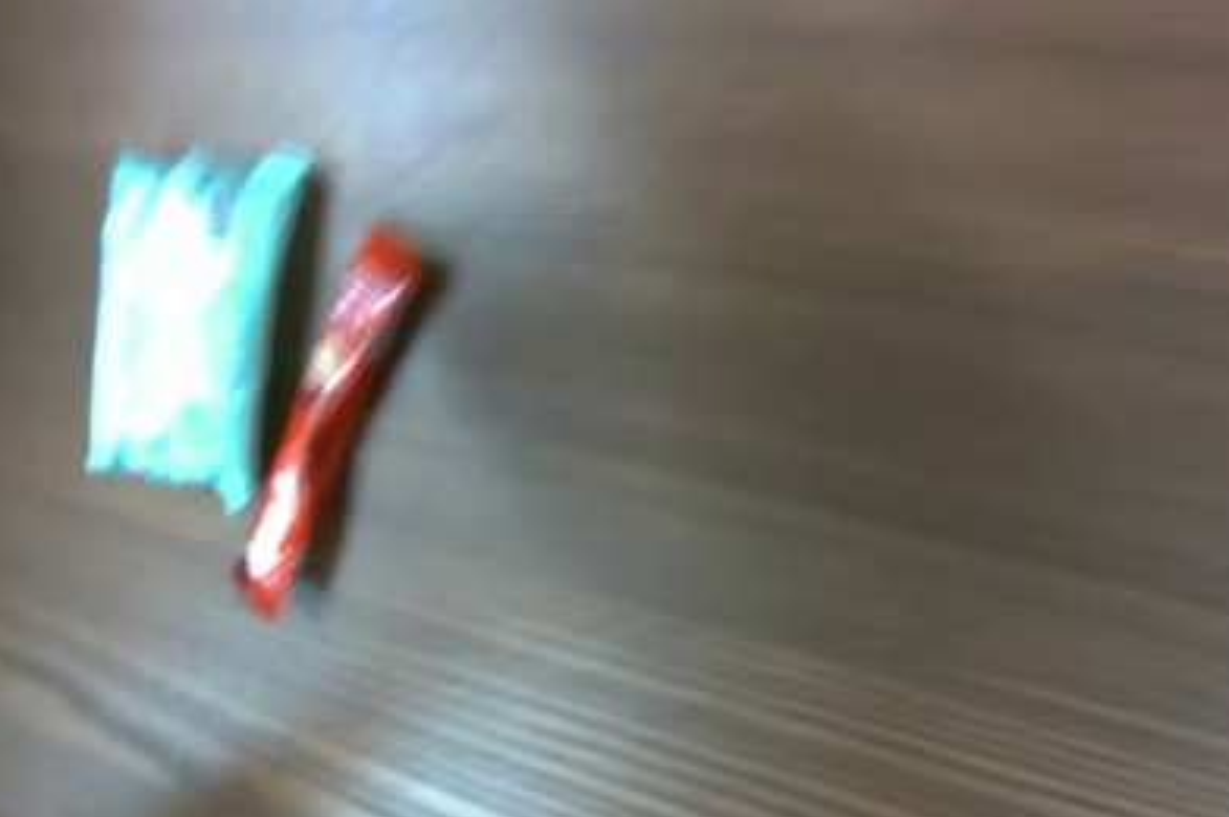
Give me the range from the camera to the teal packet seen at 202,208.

~0.371 metres

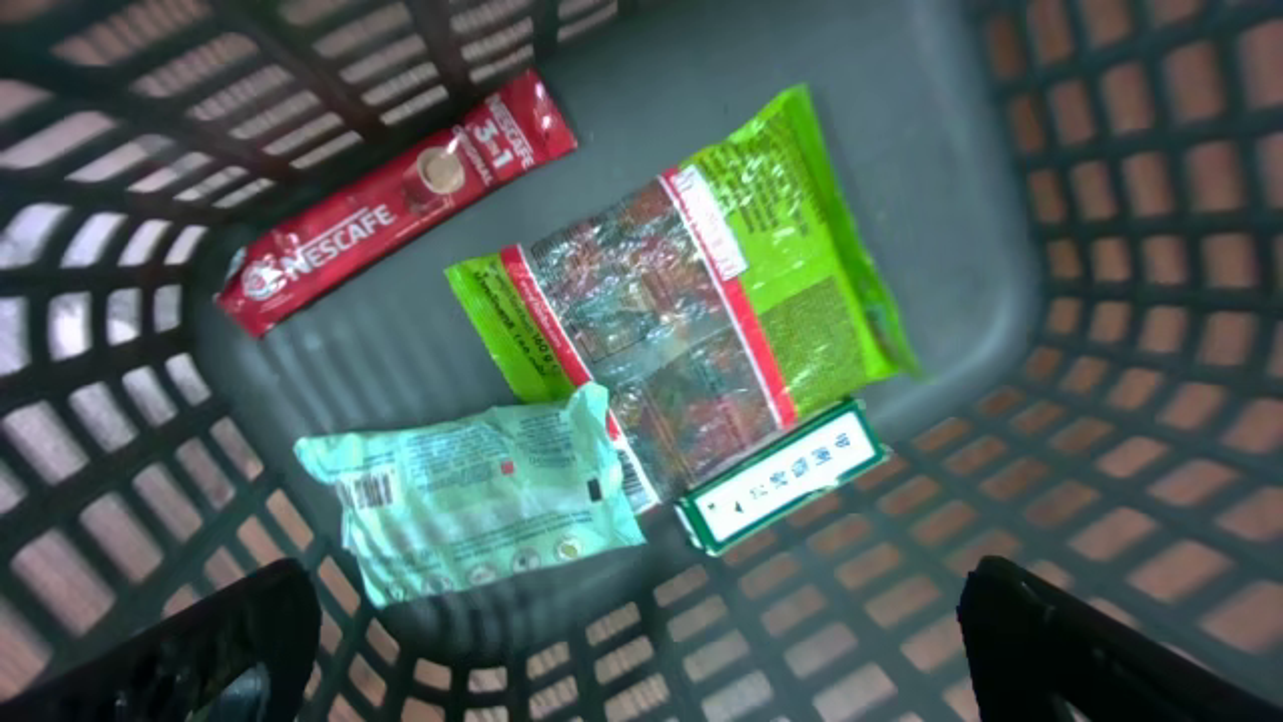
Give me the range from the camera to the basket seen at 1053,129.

~0.281 metres

